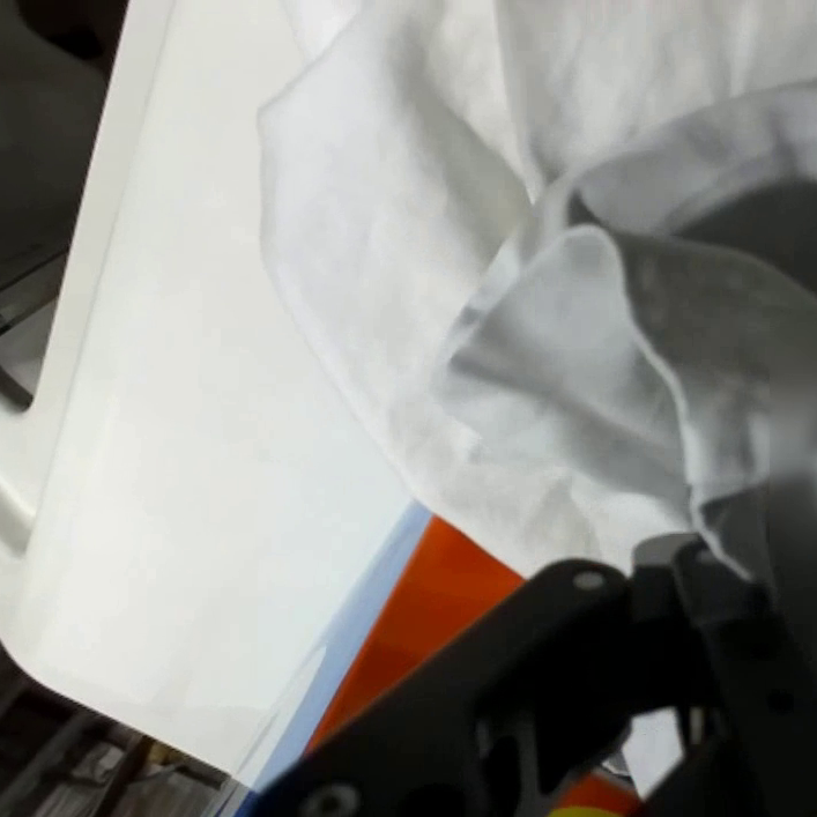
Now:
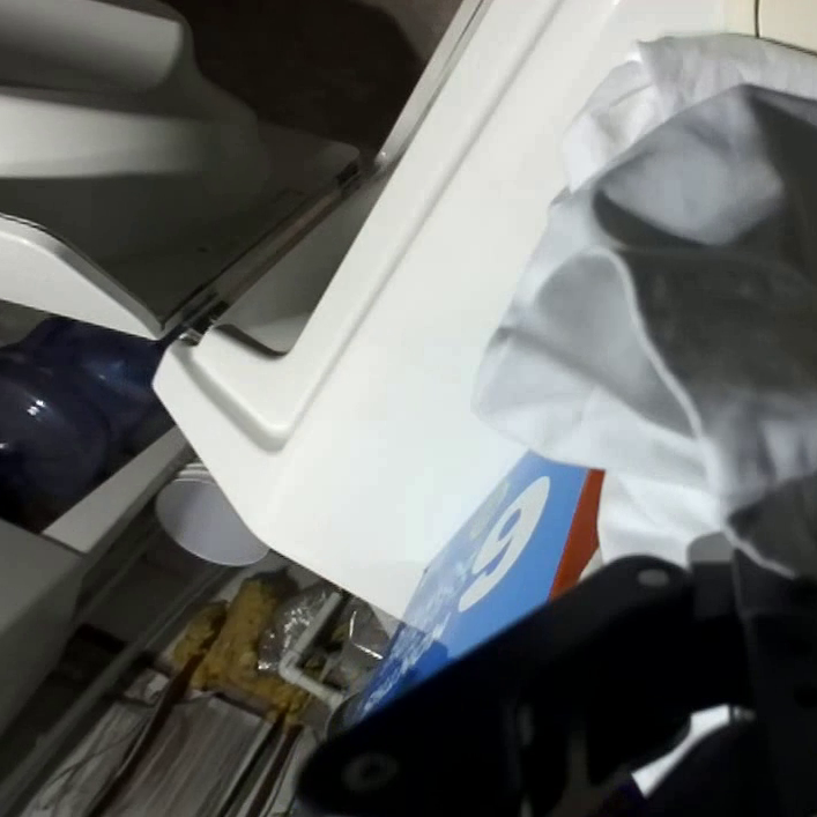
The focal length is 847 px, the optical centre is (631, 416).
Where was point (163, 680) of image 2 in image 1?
[117, 754]
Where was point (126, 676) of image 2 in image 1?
[75, 751]
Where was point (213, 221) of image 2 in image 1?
[18, 219]
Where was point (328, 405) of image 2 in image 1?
[73, 487]
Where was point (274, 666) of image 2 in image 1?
hidden
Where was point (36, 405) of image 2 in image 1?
out of view
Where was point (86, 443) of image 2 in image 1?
hidden
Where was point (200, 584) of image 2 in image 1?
hidden
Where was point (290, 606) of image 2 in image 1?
hidden
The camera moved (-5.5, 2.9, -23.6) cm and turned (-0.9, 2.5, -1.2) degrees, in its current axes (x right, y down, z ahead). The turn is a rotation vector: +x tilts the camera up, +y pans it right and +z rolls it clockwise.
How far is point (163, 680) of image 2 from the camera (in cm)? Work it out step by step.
Same point in image 1: (117, 754)
Lens distortion: small
Without the rotation = (117, 754) rotated by (0.9, -2.5, 1.2) degrees = (61, 737)
Parallax in x = 61 − 163 = -102 px
Pixels from centre = 61 − 631 = -570 px
Depth = (focal length × move right − pixels from centre × move ahead) / parallax = (847 × (-5.5) − (-570) × (-23.6)) / (-102) = (-4658.5 − 13452) / (-102) = -18110.5 / (-102) = 177.6 cm
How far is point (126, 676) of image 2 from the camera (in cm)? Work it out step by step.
Same point in image 1: (75, 751)
Lens distortion: small
Without the rotation = (75, 751) rotated by (0.9, -2.5, 1.2) degrees = (17, 733)
Parallax in x = 17 − 126 = -109 px
Pixels from centre = 17 − 631 = -614 px
Depth = (focal length × move right − pixels from centre × move ahead) / parallax = (847 × (-5.5) − (-614) × (-23.6)) / (-109) = (-4658.5 − 14490.4) / (-109) = -19148.9 / (-109) = 175.7 cm
